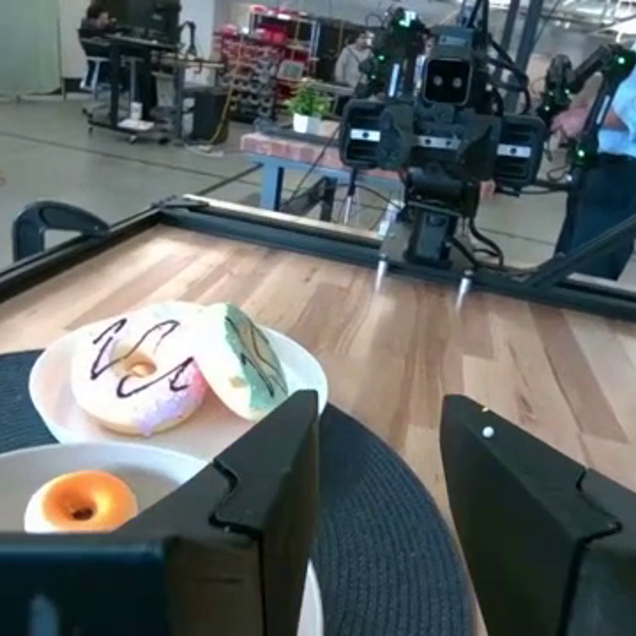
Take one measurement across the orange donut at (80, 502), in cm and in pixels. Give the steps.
Real size: about 4.8 cm
Edge pixels: (29, 501), (136, 501)
Size in the image = 136 - 29 = 107 px
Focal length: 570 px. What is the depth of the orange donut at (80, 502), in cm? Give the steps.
Depth = focal length * real size / size in the image = 570 * 4.8 / 107 = 25.6 cm
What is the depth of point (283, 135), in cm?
179.7
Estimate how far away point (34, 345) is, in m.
0.439
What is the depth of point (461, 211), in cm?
70.4
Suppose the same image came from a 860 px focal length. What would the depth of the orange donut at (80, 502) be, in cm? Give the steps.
Depth = focal length * real size / size in the image = 860 * 4.8 / 107 = 38.6 cm
